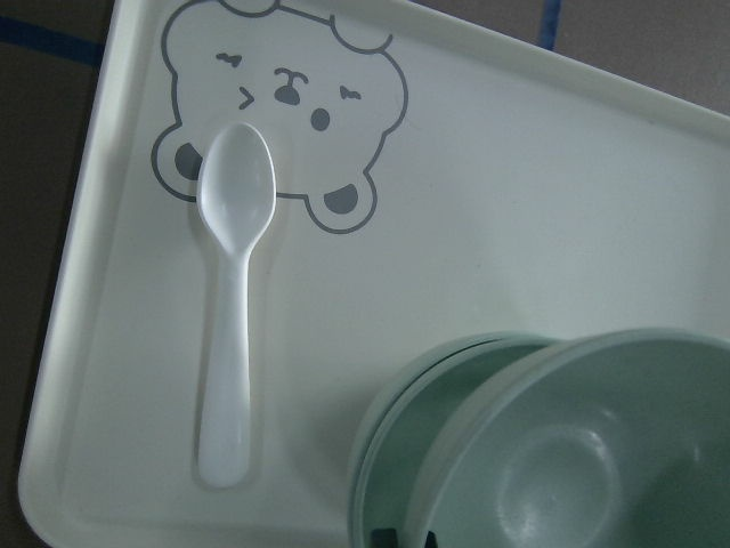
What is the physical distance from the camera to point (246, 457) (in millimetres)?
240

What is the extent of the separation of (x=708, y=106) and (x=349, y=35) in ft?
0.703

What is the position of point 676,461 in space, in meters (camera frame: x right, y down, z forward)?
(0.122, 0.072, 0.207)

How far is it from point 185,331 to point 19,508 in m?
0.098

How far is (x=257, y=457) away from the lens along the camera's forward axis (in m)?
0.244

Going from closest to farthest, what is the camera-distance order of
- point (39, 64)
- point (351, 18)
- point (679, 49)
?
point (39, 64) < point (351, 18) < point (679, 49)

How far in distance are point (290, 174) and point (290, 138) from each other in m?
0.016

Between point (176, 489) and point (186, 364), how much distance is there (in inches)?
2.19

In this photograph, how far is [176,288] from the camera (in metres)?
0.232

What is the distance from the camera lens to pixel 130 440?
0.230 m

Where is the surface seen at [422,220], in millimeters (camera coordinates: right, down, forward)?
(28, -28, 261)

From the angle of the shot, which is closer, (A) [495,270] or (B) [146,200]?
(B) [146,200]

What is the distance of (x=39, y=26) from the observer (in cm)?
21.4

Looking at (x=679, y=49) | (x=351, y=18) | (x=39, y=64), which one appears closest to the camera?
(x=39, y=64)

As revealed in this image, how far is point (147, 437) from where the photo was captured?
23.1cm

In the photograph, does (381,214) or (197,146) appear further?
(381,214)

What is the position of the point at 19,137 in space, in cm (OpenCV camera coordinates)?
(-14.0, -5.6, 21.3)

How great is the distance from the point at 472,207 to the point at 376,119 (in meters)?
0.065

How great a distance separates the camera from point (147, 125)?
8.92 inches

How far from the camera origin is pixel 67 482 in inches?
8.79

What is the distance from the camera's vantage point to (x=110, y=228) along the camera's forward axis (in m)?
0.223
